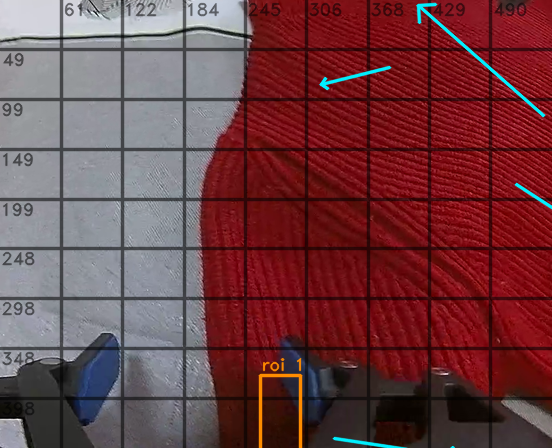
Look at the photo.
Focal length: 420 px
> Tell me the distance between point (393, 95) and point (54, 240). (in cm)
20.7 centimetres
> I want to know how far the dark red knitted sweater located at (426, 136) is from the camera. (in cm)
21.4 centimetres
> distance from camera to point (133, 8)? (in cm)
28.8 centimetres
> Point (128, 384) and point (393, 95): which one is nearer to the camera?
point (128, 384)
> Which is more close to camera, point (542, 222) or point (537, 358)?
point (537, 358)
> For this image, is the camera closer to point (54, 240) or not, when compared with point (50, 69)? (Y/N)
Y
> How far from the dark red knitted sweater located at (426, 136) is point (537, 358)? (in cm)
12.8 centimetres
